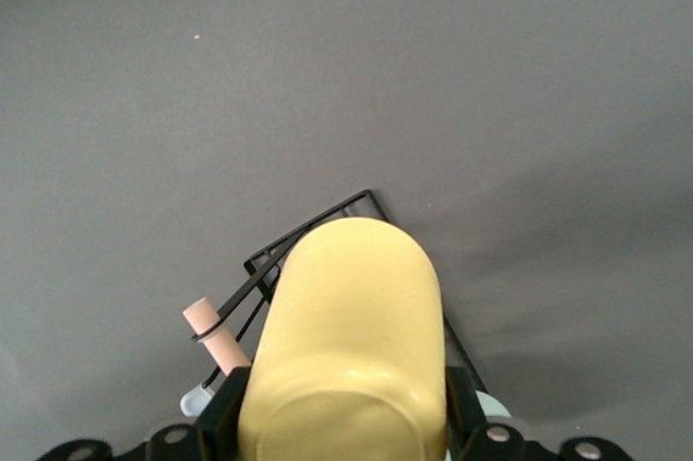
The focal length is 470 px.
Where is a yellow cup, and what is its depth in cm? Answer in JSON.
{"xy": [341, 422], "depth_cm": 12.3}
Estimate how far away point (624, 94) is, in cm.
33.8
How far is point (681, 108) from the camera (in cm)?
33.5
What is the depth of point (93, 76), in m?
0.397
